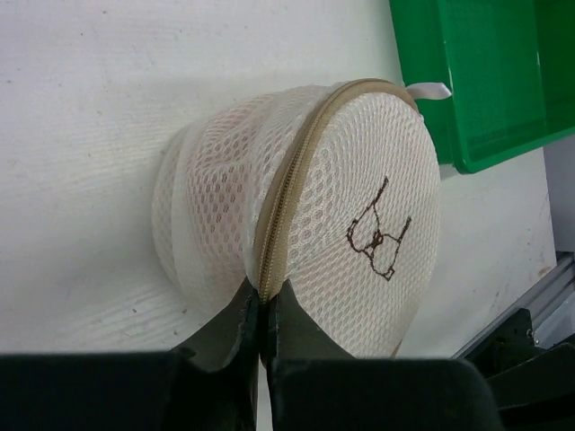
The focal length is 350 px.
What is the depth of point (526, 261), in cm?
53.2
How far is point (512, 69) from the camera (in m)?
0.503
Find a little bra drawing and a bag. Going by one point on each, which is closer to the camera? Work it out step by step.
Little bra drawing: pixel (368, 240), depth ≈ 16.7 cm
Bag: pixel (306, 184), depth ≈ 13.0 cm
Depths: 13.0 < 16.7
Closer to the camera: bag
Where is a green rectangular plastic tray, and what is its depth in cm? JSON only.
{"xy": [501, 53], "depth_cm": 48.6}
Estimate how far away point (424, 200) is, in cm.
19.4
